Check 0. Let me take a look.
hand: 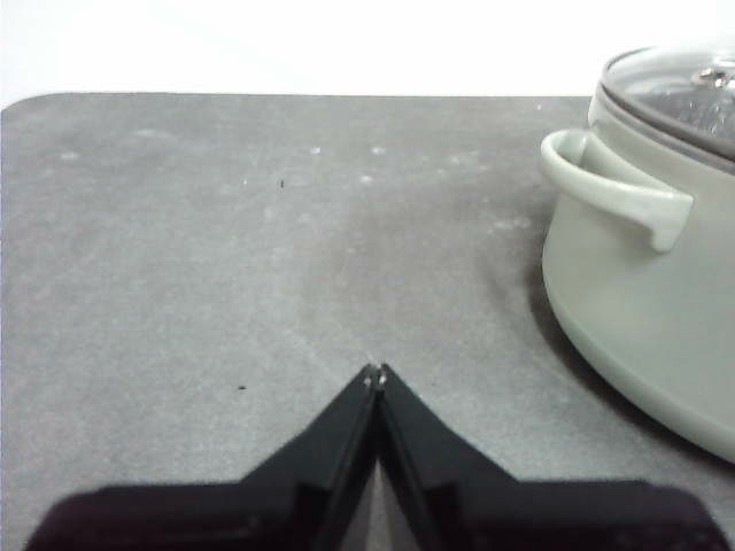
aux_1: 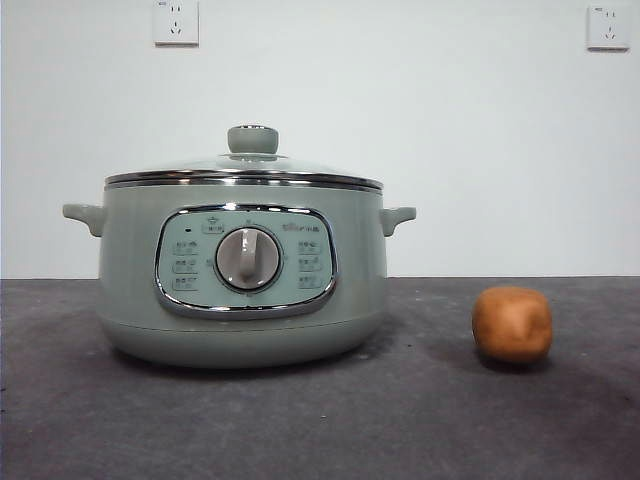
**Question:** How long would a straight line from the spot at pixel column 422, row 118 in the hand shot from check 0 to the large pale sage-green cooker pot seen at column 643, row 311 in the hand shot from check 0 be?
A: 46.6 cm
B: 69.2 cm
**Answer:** A: 46.6 cm

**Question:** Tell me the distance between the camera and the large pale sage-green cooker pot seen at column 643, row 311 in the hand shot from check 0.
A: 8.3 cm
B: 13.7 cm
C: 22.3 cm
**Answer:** C: 22.3 cm

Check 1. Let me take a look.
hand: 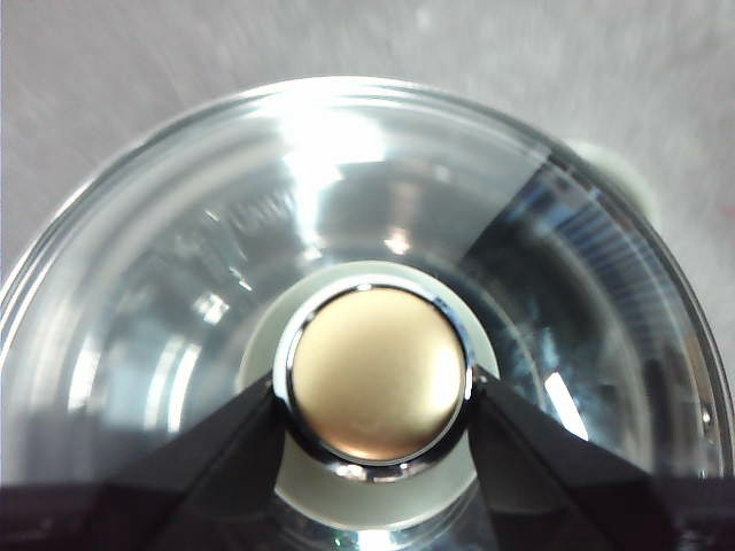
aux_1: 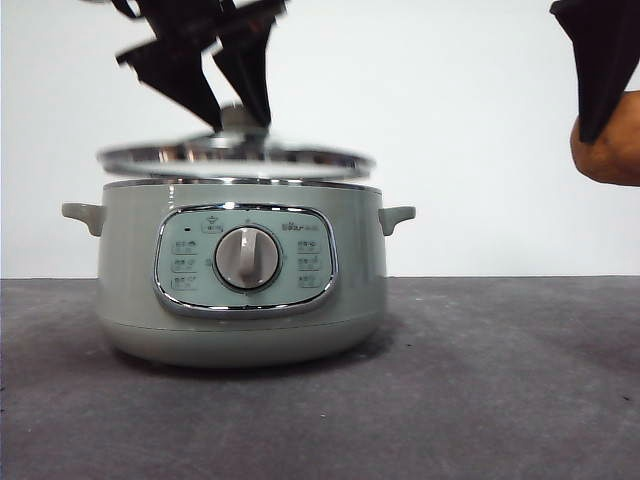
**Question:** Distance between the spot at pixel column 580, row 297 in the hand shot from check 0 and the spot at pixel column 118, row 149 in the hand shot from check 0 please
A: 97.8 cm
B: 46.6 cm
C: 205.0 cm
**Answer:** B: 46.6 cm

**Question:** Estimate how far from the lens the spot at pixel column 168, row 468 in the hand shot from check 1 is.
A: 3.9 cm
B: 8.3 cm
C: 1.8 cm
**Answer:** B: 8.3 cm

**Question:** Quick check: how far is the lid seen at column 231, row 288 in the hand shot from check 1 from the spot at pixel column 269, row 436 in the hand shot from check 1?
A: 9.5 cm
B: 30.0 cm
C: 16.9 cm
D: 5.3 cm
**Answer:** A: 9.5 cm

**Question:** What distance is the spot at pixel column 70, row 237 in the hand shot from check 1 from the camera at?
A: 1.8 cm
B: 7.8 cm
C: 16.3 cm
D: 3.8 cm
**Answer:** C: 16.3 cm

